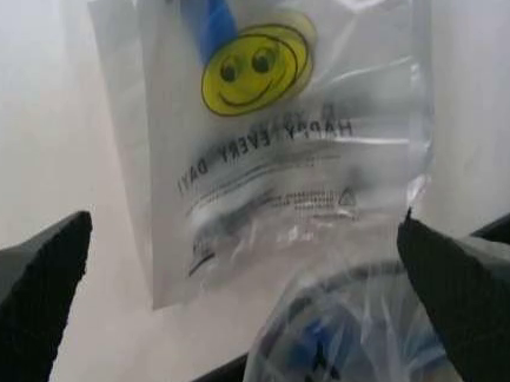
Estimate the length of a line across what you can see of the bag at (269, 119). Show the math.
Real span ≈ 32.0 cm
Edge pixels: (113, 123), (431, 116)
Span in the image = √((431 − 113)² + (123 − 116)²) = 318 px
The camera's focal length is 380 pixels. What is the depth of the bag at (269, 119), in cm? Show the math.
Distance from the camera = focal length × real span ÷ span in the image = 380 × 32.0 ÷ 318 = 38.2 cm
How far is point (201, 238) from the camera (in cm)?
41.2
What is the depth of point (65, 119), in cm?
39.0
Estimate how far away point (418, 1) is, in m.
0.354
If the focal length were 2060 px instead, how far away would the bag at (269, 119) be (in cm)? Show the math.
Distance from the camera = focal length × real span ÷ span in the image = 2060 × 32.0 ÷ 318 = 207.3 cm
